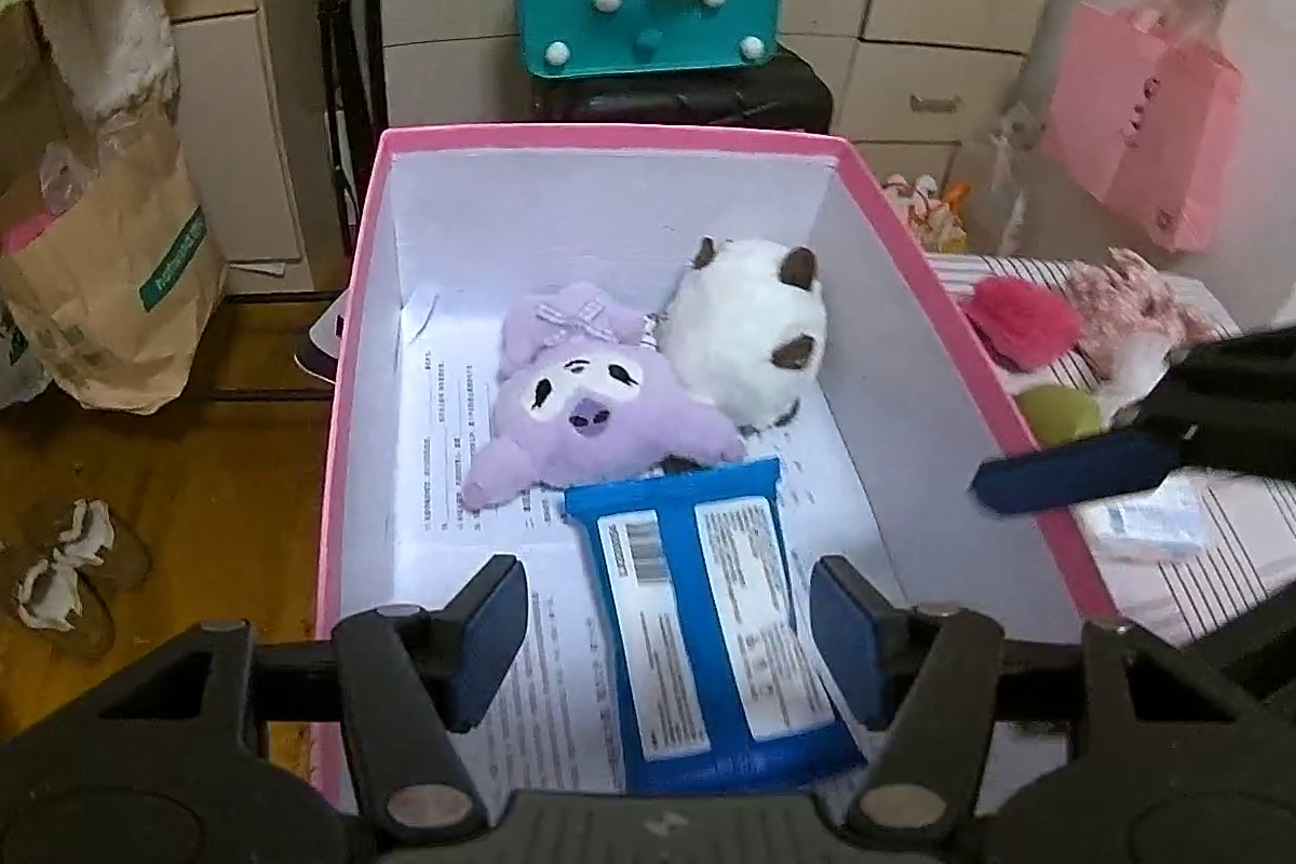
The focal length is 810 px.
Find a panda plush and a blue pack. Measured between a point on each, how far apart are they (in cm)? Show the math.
Panda plush: at (744, 320), depth ≈ 32.6 cm
Blue pack: at (719, 696), depth ≈ 25.4 cm
Gap across the image ≈ 13.0 cm
Depth gap = 32.6 - 25.4 = 7.2 cm
Distance = √(gap across the image² + depth gap²) = √(13.0² + 7.2²) = 14.9 cm
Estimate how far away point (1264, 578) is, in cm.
33.7
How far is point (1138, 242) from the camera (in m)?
1.011
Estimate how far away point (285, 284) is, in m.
1.269
